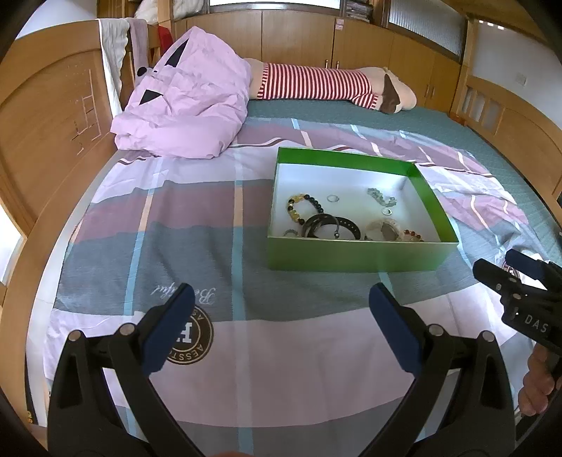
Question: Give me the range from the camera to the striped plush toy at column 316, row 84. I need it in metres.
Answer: 0.796

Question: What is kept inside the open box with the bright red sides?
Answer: The open box has green sides, not red, and it holds bracelets and other loops.

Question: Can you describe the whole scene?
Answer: A bed with wooden ends is covered in a striped pink, grey and blue spread, with an open box of bracelets and bands on it. A bundled pink fabric item and a long stuffed figure with a striped middle lie toward the back, in front of wooden cabinets. Black gripper jaws reach in from the bottom, and another black gripper and part of a hand show at the right.

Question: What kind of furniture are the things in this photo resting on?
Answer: A bed

